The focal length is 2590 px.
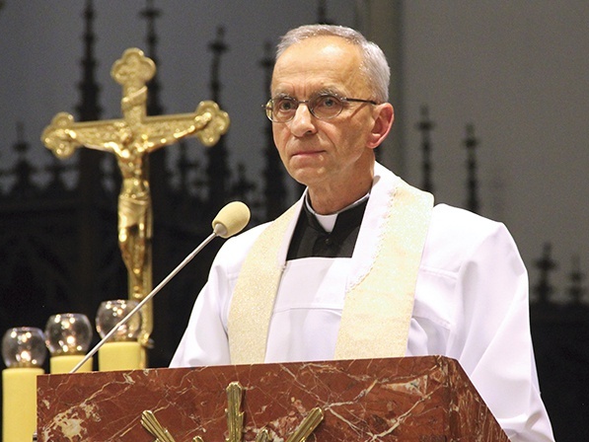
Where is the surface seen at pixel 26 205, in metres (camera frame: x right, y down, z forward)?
(-1.53, -0.09, 14.79)

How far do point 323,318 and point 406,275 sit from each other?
26 centimetres

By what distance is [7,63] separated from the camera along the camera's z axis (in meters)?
15.3

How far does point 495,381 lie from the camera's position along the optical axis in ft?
20.6

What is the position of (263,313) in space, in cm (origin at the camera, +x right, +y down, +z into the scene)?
(-9, 26, 732)

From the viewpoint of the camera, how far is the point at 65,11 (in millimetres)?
15202

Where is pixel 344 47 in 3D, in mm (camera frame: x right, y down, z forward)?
(140, -481, 7207)

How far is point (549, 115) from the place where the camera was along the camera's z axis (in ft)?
43.3

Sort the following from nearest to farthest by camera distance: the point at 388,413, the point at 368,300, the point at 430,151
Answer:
the point at 388,413 < the point at 368,300 < the point at 430,151

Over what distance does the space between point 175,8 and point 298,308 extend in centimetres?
774

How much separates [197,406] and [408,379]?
1.66ft

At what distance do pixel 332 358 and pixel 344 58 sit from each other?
2.77ft

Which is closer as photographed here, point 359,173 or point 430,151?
point 359,173

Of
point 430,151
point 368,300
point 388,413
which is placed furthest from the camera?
point 430,151

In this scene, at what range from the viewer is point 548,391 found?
12.9 meters

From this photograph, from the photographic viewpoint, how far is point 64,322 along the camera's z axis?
27.3 ft

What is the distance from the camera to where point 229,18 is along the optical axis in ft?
48.0

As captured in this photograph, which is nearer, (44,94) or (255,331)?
(255,331)

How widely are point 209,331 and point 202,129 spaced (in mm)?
2414

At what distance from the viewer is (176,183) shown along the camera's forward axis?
14570mm

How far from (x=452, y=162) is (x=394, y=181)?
5.77 metres

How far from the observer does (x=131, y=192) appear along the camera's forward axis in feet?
33.1

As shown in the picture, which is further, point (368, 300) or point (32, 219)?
point (32, 219)
